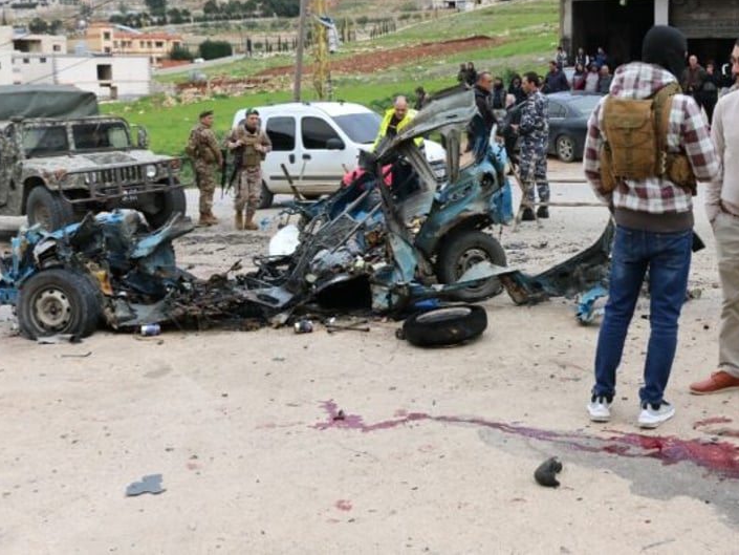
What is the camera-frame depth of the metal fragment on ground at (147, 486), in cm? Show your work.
Edge pixels: (124, 494), (165, 488)
True span parallel to the image plane ~ 20.6 cm
Apparent span = sqrt((165 - 124)**2 + (494 - 488)**2) = 41 px
Focal length ~ 1050 px
Depth = focal length * true span / apparent span = 1050 * 20.6 / 41 = 527.6 cm
